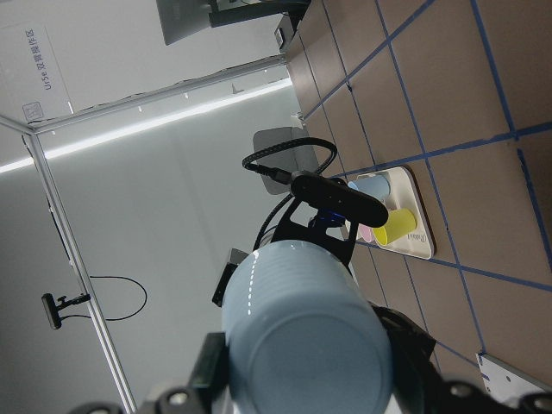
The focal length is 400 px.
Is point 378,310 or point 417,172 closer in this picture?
point 378,310

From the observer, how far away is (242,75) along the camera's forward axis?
146.6cm

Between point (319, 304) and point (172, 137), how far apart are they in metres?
2.47

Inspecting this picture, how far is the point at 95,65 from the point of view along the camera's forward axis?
2.43 m

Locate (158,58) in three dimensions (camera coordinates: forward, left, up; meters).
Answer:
(2.476, 0.738, 0.920)

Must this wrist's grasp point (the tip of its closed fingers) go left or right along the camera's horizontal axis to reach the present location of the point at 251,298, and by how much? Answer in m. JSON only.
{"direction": "left", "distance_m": 0.021}

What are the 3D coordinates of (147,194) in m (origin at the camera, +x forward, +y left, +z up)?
(2.462, 0.797, 0.077)

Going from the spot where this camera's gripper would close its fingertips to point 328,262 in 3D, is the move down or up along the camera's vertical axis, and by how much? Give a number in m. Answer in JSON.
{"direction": "up", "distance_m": 0.034}

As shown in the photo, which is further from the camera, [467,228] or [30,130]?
[30,130]

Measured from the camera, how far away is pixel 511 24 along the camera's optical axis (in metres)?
0.51

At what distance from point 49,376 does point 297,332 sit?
2810mm

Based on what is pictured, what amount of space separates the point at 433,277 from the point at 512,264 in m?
0.28

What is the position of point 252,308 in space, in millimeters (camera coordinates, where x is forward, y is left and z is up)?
(139, 9, -35)

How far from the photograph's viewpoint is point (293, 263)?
0.17m

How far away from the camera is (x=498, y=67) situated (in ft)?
1.82

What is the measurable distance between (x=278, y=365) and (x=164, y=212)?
245.5cm

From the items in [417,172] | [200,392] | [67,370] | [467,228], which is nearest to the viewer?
[200,392]

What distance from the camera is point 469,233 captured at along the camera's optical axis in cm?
74.7

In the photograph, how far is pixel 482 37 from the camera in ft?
1.85

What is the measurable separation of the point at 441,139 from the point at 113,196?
214.0 cm

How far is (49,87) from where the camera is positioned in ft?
7.86

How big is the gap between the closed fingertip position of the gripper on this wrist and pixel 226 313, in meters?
0.04

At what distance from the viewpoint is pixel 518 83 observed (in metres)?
0.53

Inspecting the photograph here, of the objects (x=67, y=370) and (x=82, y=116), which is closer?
(x=82, y=116)

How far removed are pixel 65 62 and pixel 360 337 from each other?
9.102 feet

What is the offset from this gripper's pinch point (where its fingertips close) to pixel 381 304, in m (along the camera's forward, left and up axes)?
(1.175, -0.334, -0.265)

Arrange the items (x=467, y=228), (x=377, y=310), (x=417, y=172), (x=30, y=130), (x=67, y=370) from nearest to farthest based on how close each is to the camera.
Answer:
(x=377, y=310), (x=467, y=228), (x=417, y=172), (x=30, y=130), (x=67, y=370)
